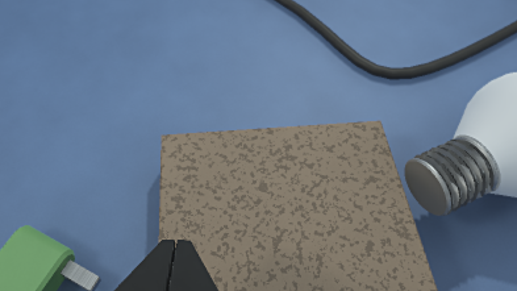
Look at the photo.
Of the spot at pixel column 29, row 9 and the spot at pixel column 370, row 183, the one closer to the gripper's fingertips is the spot at pixel column 370, row 183.
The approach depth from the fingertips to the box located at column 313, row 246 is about 32 millimetres.
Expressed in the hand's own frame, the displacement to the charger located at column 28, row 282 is 62 millimetres to the left, 28 millimetres down and 36 millimetres forward.
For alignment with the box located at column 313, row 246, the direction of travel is right.
